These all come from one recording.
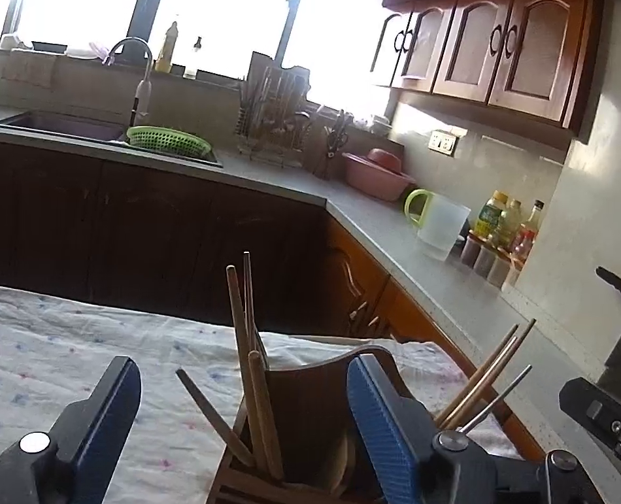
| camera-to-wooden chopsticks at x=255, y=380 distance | 0.7 ft |
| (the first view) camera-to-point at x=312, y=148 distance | 5.6 ft |
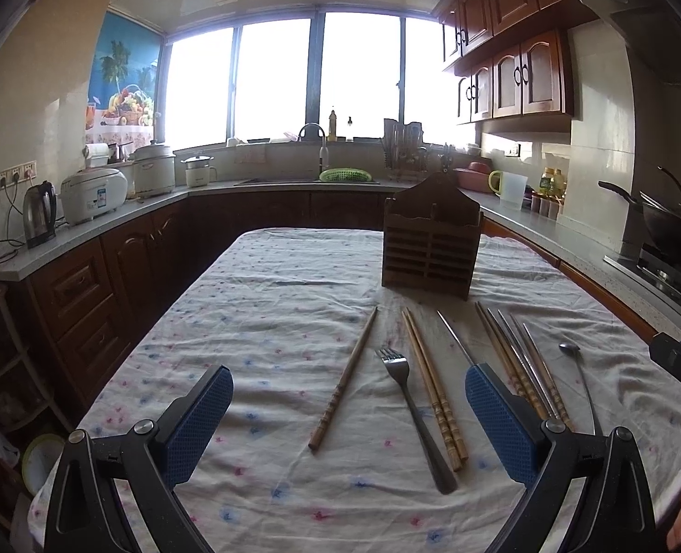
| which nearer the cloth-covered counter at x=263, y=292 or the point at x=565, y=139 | the cloth-covered counter at x=263, y=292 |
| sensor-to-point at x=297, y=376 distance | 0.9 ft |
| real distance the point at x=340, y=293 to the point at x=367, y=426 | 0.8 ft |
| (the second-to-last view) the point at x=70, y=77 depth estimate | 4.5 ft |
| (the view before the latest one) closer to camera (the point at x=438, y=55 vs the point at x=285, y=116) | the point at x=438, y=55 |
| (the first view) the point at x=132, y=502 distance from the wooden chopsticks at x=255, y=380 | 0.6 ft |
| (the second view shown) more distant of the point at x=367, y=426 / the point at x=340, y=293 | the point at x=340, y=293 |
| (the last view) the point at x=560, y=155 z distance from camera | 3.6 ft |
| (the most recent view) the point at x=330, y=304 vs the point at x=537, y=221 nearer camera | the point at x=330, y=304 |
